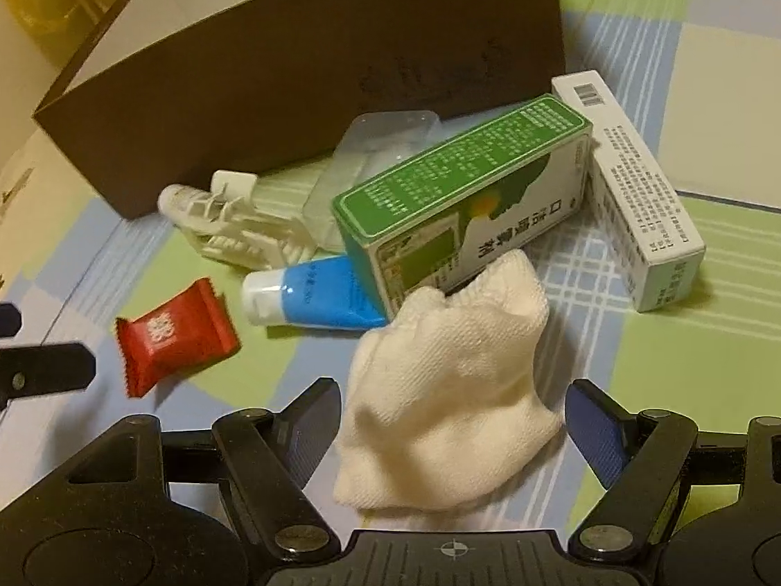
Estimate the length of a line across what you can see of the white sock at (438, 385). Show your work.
Real span ~ 8.3 cm
Edges: (426, 287), (455, 509)
Span in pixels = sqrt((455 - 426)**2 + (509 - 287)**2) = 224 px
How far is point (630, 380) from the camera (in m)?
0.20
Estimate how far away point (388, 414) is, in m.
0.17
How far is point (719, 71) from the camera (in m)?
0.30
